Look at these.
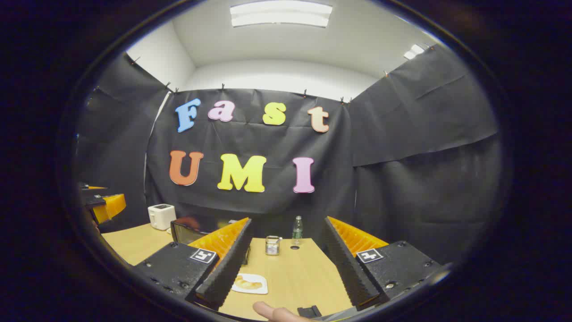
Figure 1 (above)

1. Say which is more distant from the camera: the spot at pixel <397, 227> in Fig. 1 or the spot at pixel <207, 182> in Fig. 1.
the spot at pixel <207, 182> in Fig. 1
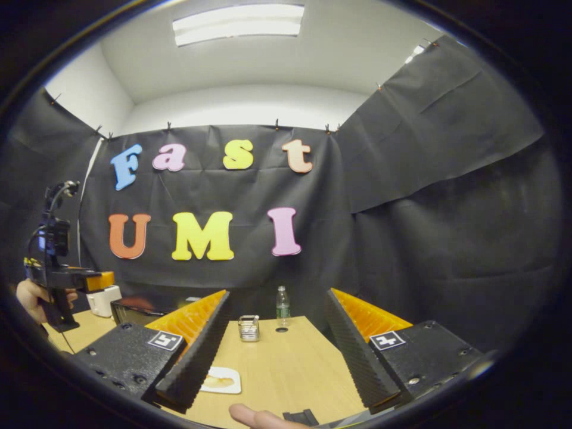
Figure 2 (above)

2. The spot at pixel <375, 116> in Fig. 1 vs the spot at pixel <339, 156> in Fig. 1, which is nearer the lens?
the spot at pixel <375, 116> in Fig. 1
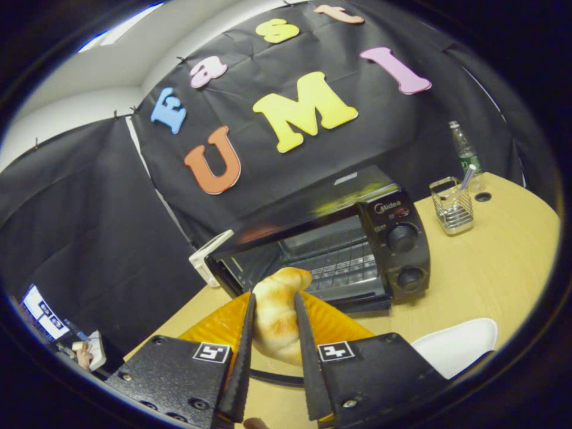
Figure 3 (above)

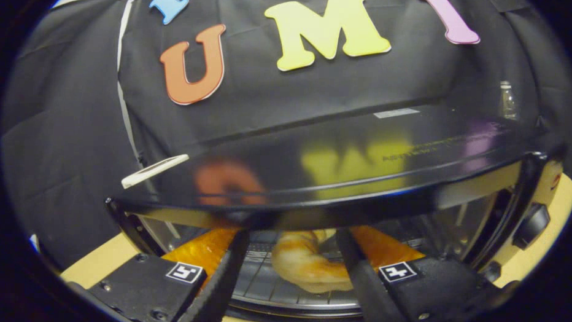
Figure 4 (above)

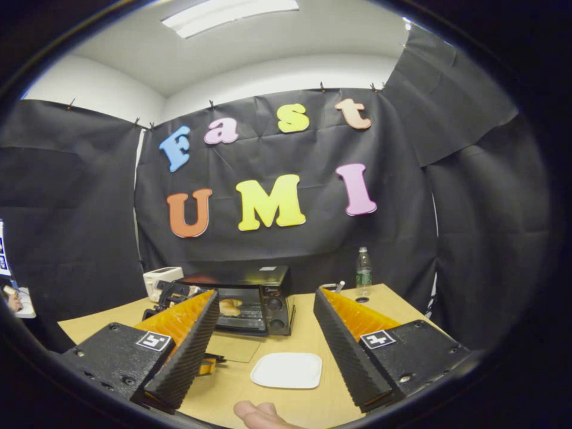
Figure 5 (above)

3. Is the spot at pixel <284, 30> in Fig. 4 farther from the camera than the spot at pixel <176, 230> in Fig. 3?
nope
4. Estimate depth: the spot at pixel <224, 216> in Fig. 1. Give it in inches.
37.2 inches
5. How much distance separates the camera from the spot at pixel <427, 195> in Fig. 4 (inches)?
2.5 inches
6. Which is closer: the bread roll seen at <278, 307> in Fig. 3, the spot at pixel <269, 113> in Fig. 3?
the bread roll seen at <278, 307> in Fig. 3
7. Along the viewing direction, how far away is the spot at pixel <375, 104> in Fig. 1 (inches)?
34.9 inches
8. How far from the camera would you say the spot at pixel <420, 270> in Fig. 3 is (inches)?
8.0 inches
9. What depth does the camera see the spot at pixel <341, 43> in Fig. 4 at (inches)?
18.7 inches
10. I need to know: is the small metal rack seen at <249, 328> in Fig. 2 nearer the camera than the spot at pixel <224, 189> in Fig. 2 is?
yep
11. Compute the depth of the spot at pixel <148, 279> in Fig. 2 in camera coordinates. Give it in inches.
32.9 inches
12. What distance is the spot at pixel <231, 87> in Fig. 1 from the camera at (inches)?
52.4 inches
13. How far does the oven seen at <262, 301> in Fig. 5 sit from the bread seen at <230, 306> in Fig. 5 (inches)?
6.0 inches
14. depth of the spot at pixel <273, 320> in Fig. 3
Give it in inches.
4.2 inches
